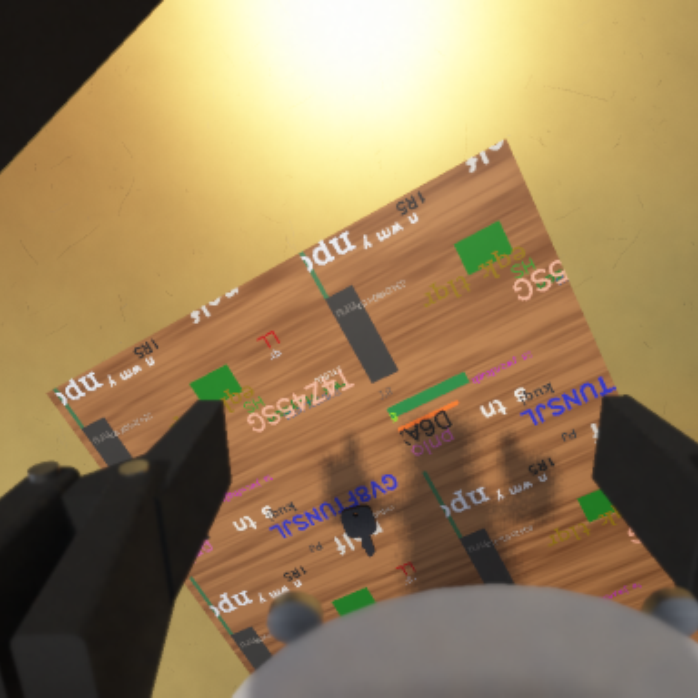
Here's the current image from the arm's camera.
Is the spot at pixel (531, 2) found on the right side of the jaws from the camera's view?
yep
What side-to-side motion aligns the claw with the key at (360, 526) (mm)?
left: 15 millimeters
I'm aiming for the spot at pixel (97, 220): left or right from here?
left
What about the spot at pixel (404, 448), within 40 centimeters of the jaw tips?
yep
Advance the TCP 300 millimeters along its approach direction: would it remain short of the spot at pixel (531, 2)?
nope
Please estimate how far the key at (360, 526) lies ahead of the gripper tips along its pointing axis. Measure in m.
~0.207 meters
